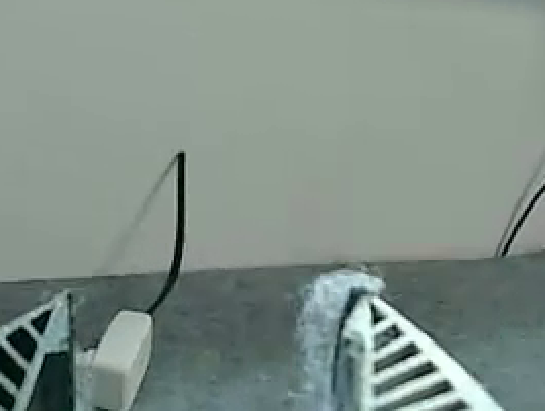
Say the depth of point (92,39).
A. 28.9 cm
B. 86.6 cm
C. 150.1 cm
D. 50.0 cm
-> D
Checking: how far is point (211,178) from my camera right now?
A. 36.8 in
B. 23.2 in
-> B
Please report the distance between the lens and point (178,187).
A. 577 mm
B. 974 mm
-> A
